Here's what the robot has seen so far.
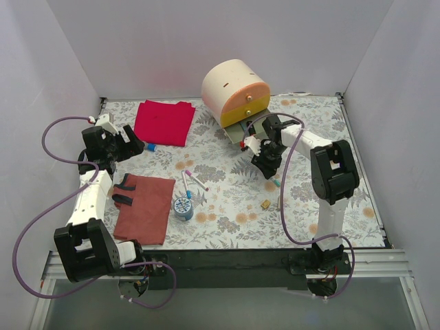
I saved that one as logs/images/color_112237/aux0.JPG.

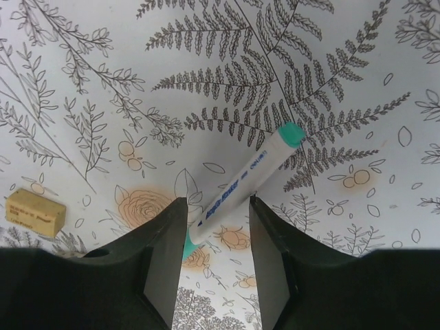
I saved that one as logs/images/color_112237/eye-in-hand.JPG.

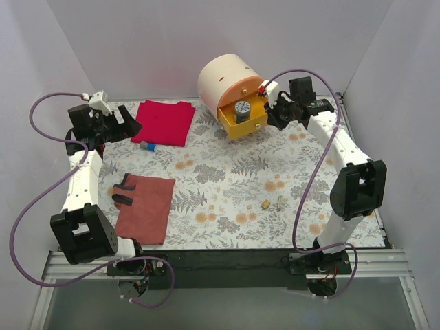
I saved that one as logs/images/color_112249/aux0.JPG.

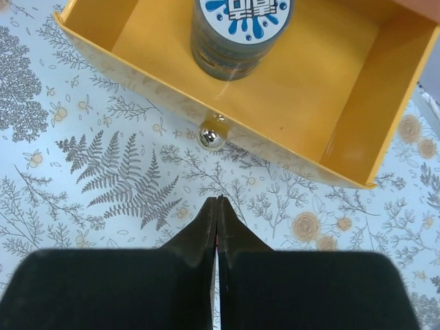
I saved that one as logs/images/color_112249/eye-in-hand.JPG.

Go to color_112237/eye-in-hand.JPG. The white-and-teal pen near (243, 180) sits 143 millimetres from the camera.
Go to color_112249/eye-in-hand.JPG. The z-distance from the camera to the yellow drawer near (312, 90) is 247 millimetres.
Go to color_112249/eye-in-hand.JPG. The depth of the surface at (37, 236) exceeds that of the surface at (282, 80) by 66 millimetres.
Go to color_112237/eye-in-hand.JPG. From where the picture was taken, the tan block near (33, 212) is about 170 millimetres away.
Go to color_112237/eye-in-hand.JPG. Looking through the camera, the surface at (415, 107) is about 115 millimetres away.
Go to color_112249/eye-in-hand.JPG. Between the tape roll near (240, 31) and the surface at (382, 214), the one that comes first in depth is the tape roll near (240, 31).
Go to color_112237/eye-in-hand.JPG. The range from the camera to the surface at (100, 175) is 161 millimetres.
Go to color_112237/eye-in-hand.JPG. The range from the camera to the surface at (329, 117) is 123 millimetres.
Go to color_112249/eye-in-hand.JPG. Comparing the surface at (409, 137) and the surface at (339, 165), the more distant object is the surface at (409, 137).
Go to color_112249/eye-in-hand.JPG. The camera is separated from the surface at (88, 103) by 313 millimetres.
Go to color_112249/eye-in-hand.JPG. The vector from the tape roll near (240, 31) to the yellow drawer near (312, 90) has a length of 108 millimetres.
